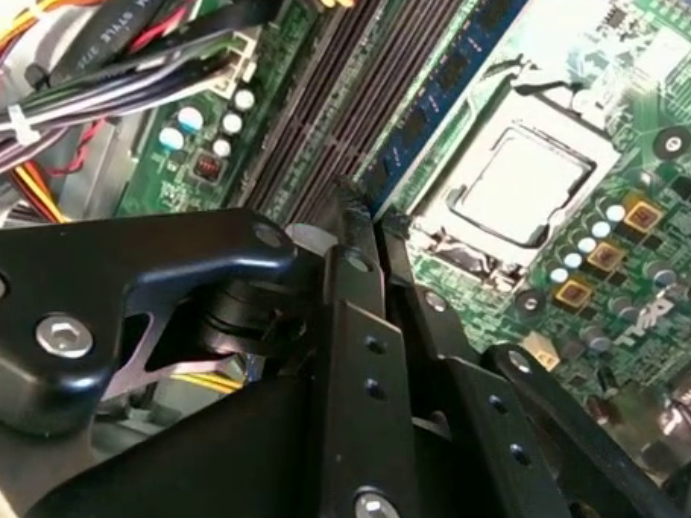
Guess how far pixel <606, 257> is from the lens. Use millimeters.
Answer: 220
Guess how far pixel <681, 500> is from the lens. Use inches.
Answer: 8.3
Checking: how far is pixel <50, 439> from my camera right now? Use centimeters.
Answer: 6.7
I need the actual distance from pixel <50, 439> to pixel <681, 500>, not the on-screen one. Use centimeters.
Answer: 21.6
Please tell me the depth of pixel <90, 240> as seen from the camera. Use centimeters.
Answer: 8.6
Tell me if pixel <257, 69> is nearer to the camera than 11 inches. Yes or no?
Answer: yes
